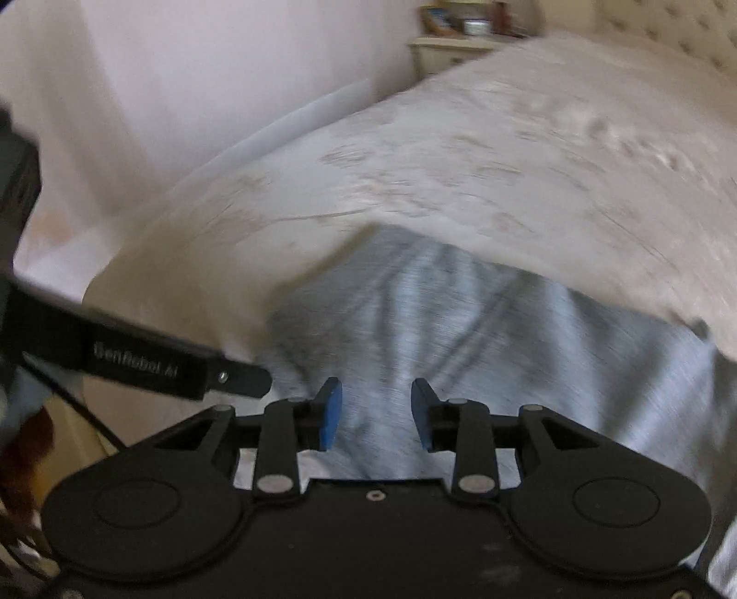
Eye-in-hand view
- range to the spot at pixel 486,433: 7.7 centimeters
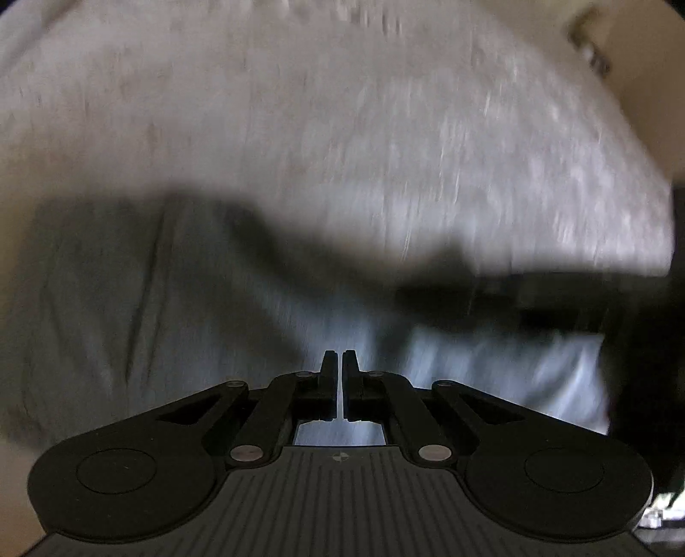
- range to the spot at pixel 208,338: 17.7 centimeters
